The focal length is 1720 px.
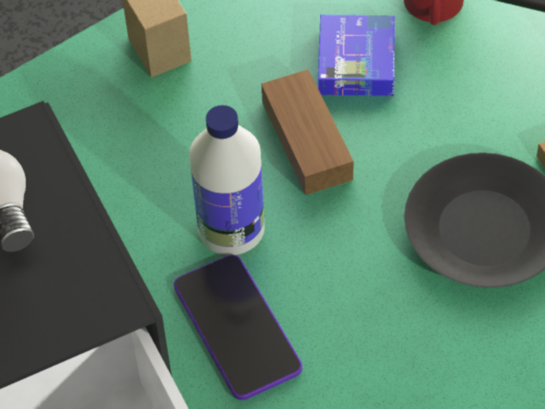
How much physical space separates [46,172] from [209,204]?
0.37 metres

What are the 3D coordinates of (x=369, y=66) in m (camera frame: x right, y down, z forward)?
(0.102, -0.146, 1.822)

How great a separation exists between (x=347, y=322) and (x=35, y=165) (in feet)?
1.54

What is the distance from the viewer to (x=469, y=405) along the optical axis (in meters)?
1.62

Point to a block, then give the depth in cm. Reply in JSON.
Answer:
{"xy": [307, 132], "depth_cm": 176.8}

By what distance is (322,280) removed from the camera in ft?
5.59

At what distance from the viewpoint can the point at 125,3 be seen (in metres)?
1.83

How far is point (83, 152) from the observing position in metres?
1.80

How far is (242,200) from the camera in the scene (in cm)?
165.2

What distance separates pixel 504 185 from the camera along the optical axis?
1.75 metres

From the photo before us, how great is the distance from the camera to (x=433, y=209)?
173.9 centimetres

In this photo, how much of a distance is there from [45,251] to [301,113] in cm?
57.0

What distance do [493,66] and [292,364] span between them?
0.43 metres

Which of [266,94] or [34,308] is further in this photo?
[266,94]

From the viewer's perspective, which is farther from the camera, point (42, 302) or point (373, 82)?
point (373, 82)

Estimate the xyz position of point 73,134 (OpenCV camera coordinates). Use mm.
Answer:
(-210, -74, 1816)

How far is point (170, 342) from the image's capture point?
1669mm

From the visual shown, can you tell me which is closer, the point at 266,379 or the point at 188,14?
the point at 266,379
